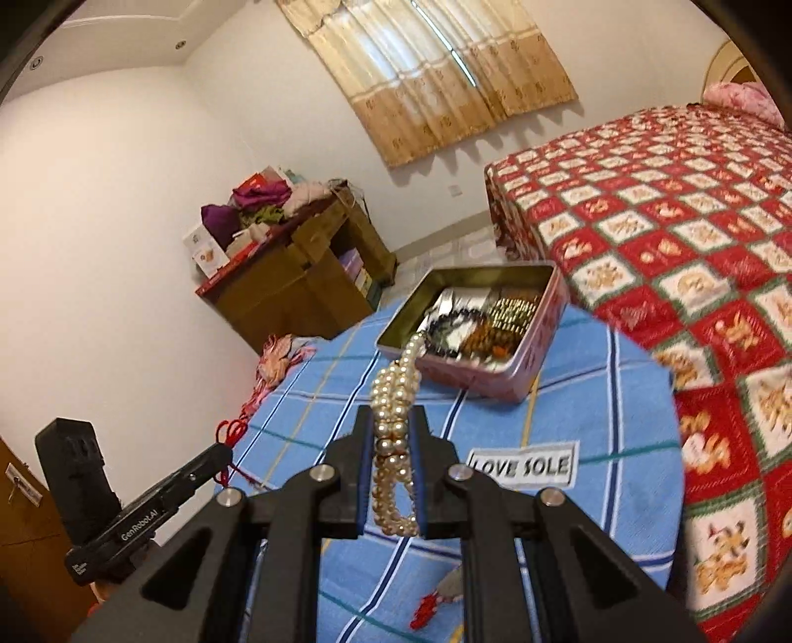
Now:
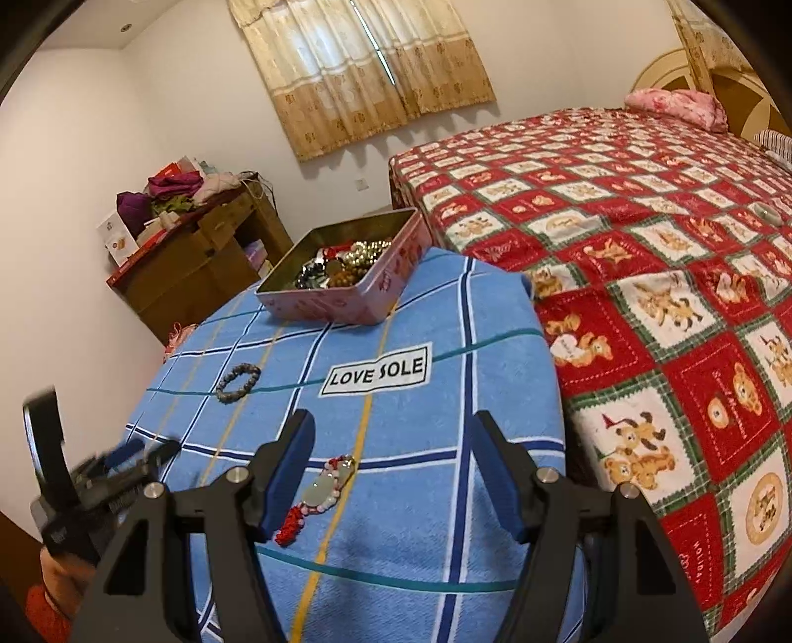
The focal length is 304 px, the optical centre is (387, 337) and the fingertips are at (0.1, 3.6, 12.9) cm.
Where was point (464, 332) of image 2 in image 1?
[612, 436]
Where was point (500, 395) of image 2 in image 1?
[638, 513]
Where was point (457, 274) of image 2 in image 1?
[604, 357]
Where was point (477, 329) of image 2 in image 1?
[626, 435]
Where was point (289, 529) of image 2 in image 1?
[423, 615]
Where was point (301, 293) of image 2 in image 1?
[436, 362]
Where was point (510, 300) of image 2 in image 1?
[658, 405]
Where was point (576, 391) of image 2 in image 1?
[694, 500]
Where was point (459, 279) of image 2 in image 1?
[607, 366]
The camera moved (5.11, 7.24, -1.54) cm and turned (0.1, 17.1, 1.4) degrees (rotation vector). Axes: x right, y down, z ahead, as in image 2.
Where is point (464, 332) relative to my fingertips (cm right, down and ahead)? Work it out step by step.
Match in image 1: (612, 436)
Lens distortion: too large to triangulate
Depth ≈ 22.2 cm
Right of the camera = (x - centre x) × depth / focal length = (464 - 387) × 22.2 / 304 = 5.6 cm
Down from the camera = (y - centre y) × depth / focal length = (332 - 337) × 22.2 / 304 = -0.4 cm
Offset = (right, down, depth) - fingertips = (5.6, -0.4, 22.2) - (0.1, 3.6, 12.9) = (5.5, -4.0, 9.3) cm
Between the fingers? no
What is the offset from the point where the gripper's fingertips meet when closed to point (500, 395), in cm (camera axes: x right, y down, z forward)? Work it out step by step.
Match in image 1: (638, 513)
Lens distortion: too large to triangulate
Depth ≈ 17.4 cm
Right of the camera ≈ 6.9 cm
Down from the camera ≈ 3.6 cm
Offset = (right, down, depth) - fingertips = (6.9, 3.6, 17.4) - (0.1, 3.6, 12.9) = (6.8, 0.0, 4.5) cm
Between the fingers? no
